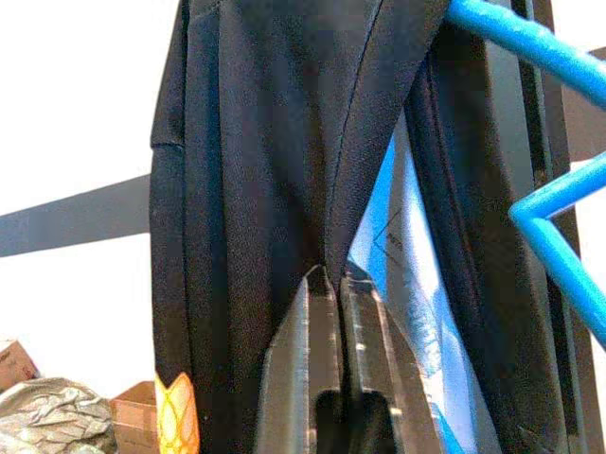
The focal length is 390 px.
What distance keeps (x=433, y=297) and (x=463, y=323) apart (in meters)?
0.017

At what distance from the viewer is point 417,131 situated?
11.0cm

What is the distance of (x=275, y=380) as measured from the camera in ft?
0.215

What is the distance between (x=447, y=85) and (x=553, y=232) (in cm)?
5.3

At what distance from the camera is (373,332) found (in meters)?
0.071

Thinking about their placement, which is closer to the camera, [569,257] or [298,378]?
[298,378]

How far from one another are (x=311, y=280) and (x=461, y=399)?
78 millimetres

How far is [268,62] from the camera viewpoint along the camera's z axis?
0.385ft

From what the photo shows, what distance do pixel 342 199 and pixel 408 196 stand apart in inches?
1.27

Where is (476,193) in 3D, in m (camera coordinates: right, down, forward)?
(0.049, -0.009, 0.108)

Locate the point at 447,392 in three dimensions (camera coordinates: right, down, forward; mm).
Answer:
(46, 53, 122)

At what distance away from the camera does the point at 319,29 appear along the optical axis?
0.347ft

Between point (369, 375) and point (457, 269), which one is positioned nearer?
point (369, 375)

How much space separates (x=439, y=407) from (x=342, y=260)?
0.235 feet

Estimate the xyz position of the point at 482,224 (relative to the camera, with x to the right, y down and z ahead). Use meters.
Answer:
(0.052, -0.001, 0.112)

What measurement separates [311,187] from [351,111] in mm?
35

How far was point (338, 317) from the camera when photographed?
7.5cm

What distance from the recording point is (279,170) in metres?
0.121

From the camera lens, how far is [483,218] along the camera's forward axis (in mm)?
111

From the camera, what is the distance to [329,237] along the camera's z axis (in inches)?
3.34

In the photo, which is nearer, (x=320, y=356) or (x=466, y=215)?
(x=320, y=356)
